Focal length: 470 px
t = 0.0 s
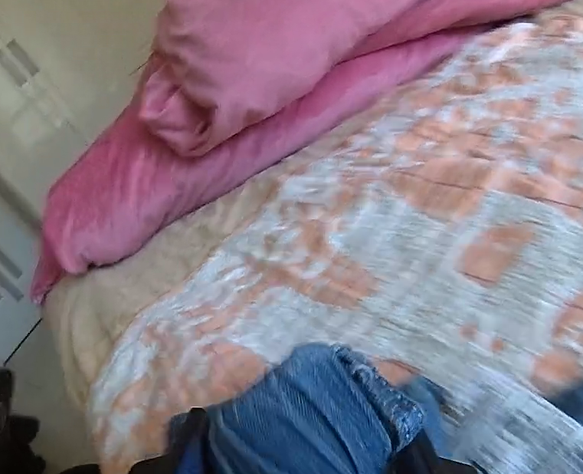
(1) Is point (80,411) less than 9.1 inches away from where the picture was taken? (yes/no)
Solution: no
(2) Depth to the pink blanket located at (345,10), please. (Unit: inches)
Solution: Roughly 19.3 inches from the viewpoint.
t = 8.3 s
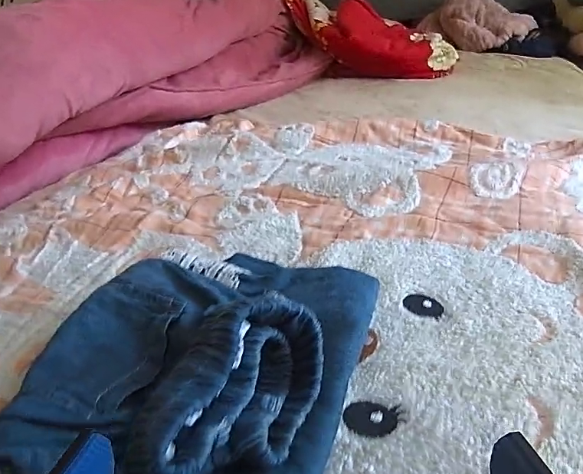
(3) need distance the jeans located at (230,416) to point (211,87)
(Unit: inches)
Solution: Estimated: 30.8 inches.
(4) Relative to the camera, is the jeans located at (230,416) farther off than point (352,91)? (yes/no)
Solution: no
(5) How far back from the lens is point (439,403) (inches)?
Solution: 9.4 inches or so.
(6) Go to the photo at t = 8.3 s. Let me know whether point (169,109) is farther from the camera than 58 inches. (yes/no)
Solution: no
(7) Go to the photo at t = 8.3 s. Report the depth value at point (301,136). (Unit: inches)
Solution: Its depth is about 25.3 inches.
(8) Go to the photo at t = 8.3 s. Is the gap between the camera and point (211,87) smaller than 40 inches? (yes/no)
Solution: yes
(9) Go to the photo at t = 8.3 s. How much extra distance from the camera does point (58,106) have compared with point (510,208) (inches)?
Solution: Approximately 5.8 inches.
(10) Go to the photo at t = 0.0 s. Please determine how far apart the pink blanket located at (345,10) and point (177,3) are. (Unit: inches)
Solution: About 9.4 inches.
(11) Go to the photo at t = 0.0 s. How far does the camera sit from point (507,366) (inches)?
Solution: Looks like 8.7 inches.
